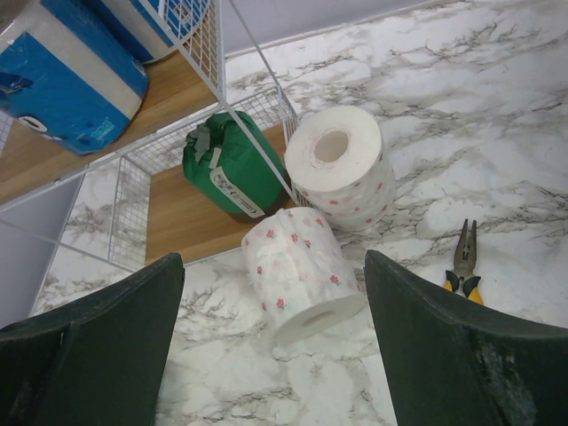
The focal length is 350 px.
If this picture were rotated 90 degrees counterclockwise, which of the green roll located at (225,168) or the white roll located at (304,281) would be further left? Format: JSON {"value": "the green roll"}
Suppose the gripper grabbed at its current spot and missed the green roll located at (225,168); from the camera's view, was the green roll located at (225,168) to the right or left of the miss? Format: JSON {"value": "left"}
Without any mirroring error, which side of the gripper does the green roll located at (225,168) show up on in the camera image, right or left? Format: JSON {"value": "left"}
